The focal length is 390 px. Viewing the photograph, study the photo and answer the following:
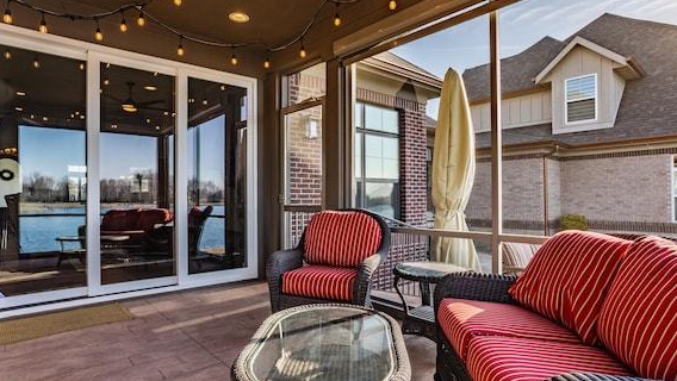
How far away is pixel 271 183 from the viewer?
4.93m

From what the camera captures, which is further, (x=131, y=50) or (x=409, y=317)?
(x=131, y=50)

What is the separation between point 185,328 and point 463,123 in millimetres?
2782

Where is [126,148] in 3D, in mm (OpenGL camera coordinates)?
(-2237, 447, -4081)

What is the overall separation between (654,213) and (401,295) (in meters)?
1.66

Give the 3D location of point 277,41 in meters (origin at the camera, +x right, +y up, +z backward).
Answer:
(-0.72, 1.74, -4.52)

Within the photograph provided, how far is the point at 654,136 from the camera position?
2.35m

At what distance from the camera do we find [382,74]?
393 centimetres

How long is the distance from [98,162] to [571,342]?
4110 mm

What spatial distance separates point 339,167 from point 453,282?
6.67ft

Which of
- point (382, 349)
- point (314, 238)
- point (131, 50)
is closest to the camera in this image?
point (382, 349)

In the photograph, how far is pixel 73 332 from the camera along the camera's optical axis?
2.97m

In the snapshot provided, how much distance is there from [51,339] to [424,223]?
302 cm

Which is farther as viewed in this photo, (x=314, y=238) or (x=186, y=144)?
(x=186, y=144)

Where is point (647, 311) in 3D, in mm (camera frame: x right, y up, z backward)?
(985, -386, -1268)

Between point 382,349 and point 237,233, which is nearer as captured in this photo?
point 382,349

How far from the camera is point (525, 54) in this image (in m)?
2.82

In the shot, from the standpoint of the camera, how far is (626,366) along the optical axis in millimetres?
1341

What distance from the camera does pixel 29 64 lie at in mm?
3538

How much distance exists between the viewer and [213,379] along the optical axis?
2.25m

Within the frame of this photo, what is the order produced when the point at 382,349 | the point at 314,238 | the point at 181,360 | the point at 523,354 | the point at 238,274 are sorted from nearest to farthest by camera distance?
the point at 523,354, the point at 382,349, the point at 181,360, the point at 314,238, the point at 238,274

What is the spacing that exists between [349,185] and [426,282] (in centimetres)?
145

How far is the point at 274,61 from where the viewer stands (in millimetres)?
4862
